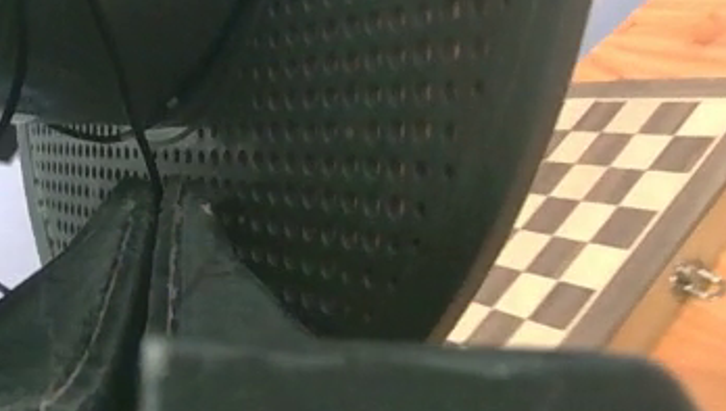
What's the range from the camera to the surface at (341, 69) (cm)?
12.0 cm
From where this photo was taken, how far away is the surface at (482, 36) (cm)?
10.0 cm
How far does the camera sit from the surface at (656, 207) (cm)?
55.6 cm
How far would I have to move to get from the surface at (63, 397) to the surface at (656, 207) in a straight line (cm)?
52.7 cm
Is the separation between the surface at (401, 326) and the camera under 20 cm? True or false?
True
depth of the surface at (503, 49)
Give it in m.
0.098 m
